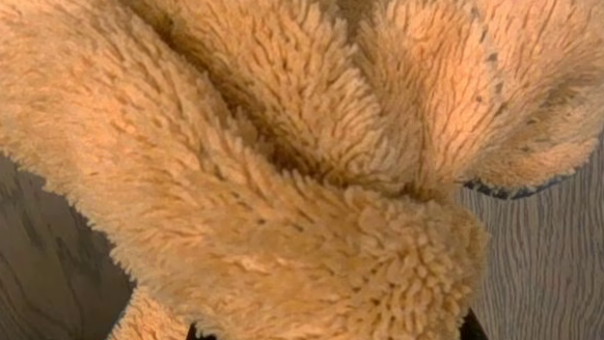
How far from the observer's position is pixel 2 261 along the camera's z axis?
48.6cm

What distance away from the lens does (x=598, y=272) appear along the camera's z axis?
1.600 feet

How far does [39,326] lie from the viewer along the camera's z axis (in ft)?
1.674

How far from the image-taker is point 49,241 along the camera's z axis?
480 mm

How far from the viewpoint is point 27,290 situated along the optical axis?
1.630 ft

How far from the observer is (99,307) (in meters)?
0.503

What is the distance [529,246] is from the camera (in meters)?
0.477

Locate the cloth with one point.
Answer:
(220, 102)
